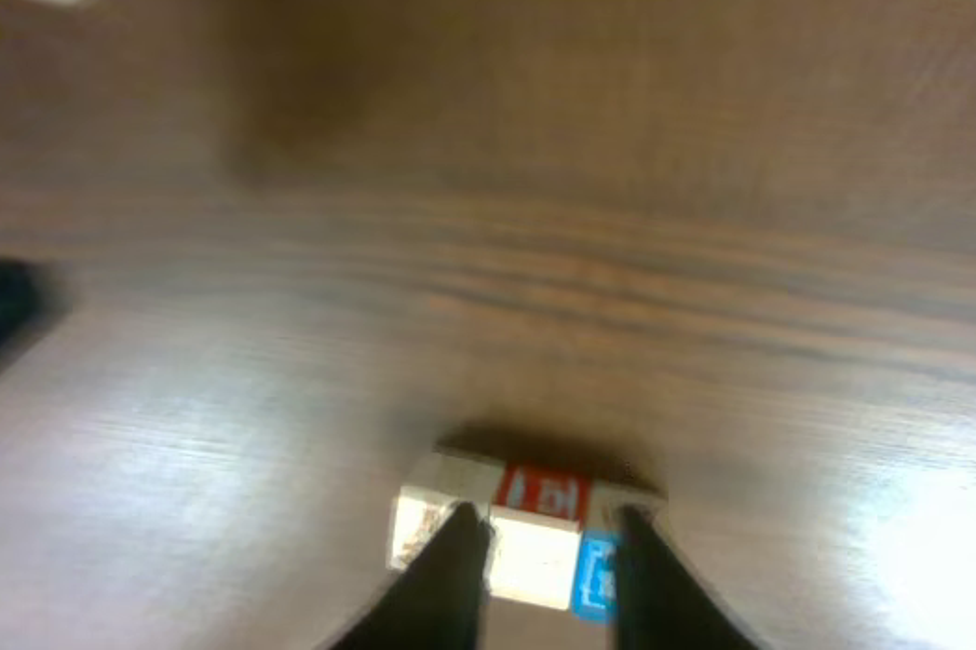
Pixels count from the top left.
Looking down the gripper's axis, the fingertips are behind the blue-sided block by 2.5 in.
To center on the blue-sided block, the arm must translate right.
